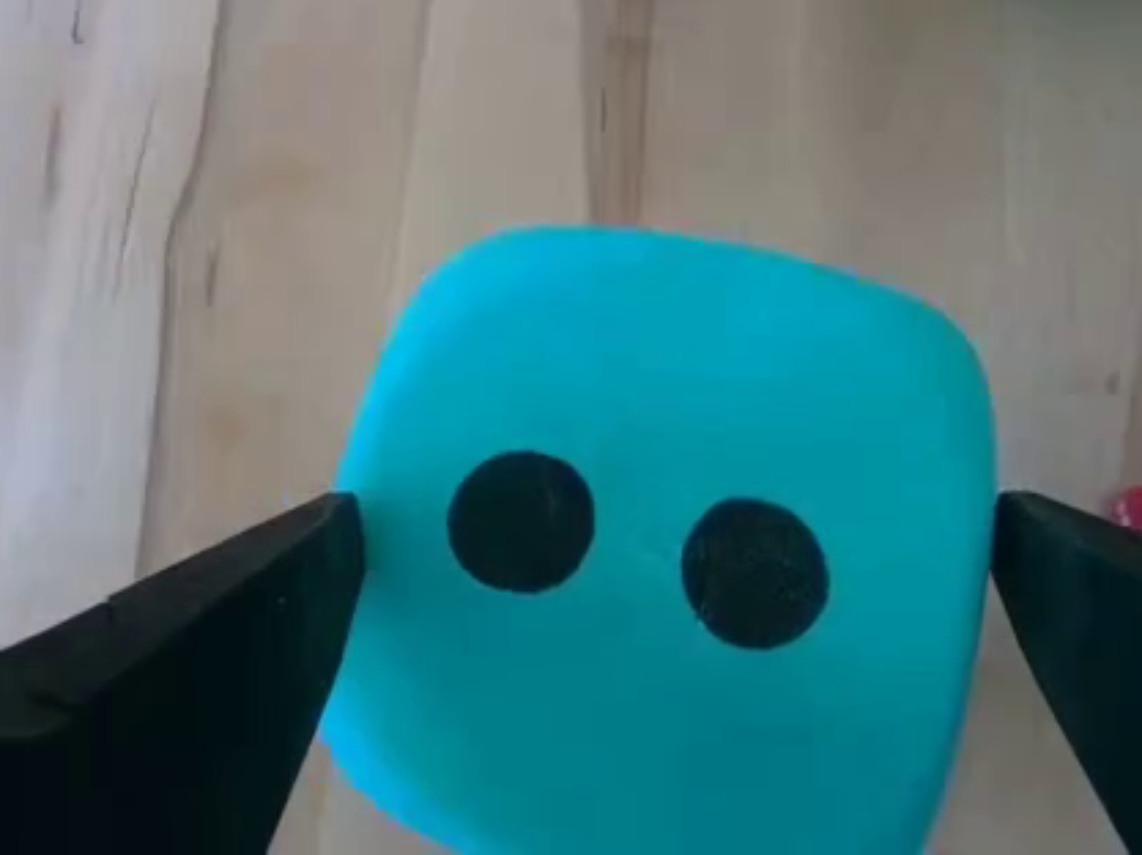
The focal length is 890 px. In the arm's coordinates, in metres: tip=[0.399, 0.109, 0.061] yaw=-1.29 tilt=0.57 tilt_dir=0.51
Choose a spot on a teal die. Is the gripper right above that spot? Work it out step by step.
Teal die: pixel (669, 469)
Spot straight below the gripper: (684, 524)
Offset right in the image ≈ -0.001 m
Offset up in the image ≈ 0.006 m
Image right, in the arm's axes = (cos(yaw), sin(yaw)) = (cos(-1.29), sin(-1.29)) = (0.277, -0.961)
Image up, in the arm's axes = (-sin(yaw), cos(yaw)) = (0.961, 0.277)
Move = offset right * image right + offset up * image up = -0.001 * (0.277, -0.961) + 0.006 * (0.961, 0.277) = (0.005, 0.003) m
New position = tip + move = (0.399, 0.109) + (0.005, 0.003) = (0.404, 0.112) m
Length of the move = sqrt(0.005^2 + 0.003^2) = 0.006 m
Lined up (within 0.02 m)? 0.006 < 0.02, so yes
